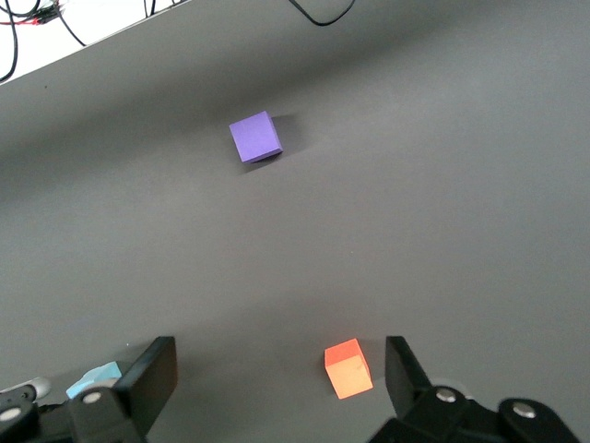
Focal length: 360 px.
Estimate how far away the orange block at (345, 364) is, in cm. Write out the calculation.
Real span ~ 8.4 cm
Edge pixels: (338, 344), (356, 393)
Span in the image = sqrt((356 - 338)**2 + (393 - 344)**2) = 52 px
Distance from the camera = focal length * real span / span in the image = 360 * 8.4 / 52 = 58.2 cm
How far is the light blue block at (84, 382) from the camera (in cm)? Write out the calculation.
Real span ~ 10.4 cm
Edge pixels: (66, 390), (118, 368)
Span in the image = sqrt((118 - 66)**2 + (390 - 368)**2) = 56 px
Distance from the camera = focal length * real span / span in the image = 360 * 10.4 / 56 = 66.9 cm
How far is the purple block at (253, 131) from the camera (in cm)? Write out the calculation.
Real span ~ 6.6 cm
Edge pixels: (248, 117), (263, 158)
Span in the image = sqrt((263 - 248)**2 + (158 - 117)**2) = 44 px
Distance from the camera = focal length * real span / span in the image = 360 * 6.6 / 44 = 54.0 cm
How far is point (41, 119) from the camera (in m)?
0.63
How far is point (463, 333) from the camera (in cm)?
62.4
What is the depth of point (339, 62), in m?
0.58
